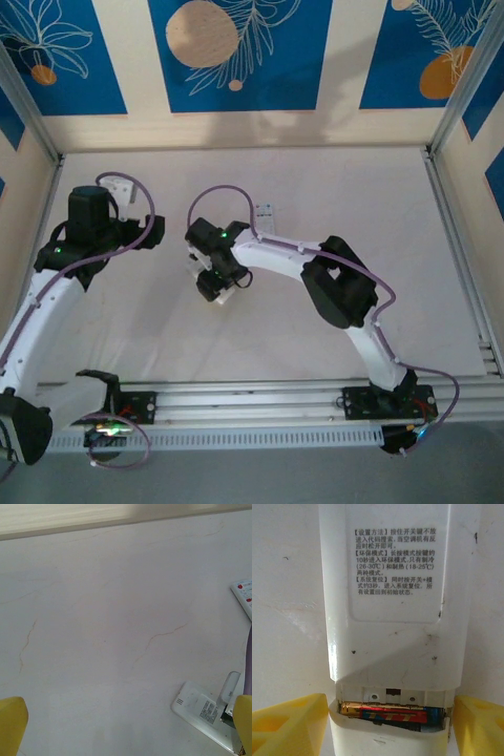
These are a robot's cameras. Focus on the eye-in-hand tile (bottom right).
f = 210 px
Operator: Range to the printed label at (x=396, y=561)?
Robot: ~6.6 cm
Operator: Estimate how far from the lens the surface at (x=476, y=673) is.
Robot: ~9.0 cm
Operator: distance from the surface at (x=311, y=661) to the remote control at (x=393, y=609)?
Robot: ~5.2 cm
Operator: Please identify which of the remote control at (x=393, y=609) and the surface at (x=311, y=661) is nearest the camera.
Robot: the remote control at (x=393, y=609)
